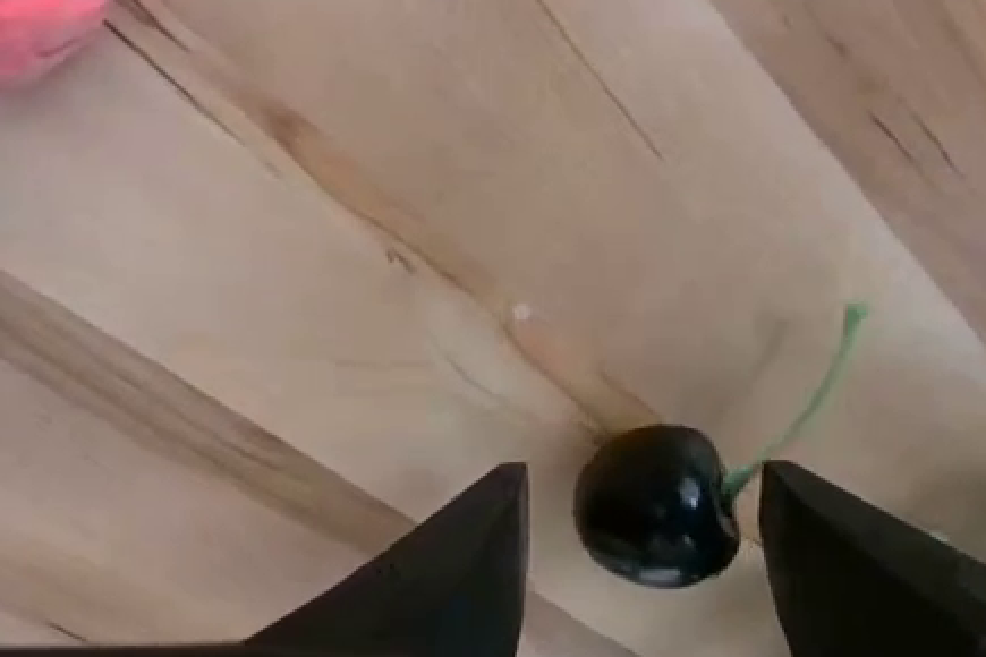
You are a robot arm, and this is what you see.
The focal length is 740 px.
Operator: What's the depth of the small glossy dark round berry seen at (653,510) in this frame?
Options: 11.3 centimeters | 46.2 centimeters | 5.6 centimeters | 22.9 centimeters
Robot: 11.3 centimeters
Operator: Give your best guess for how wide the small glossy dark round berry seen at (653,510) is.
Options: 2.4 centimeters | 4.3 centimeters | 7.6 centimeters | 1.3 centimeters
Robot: 2.4 centimeters
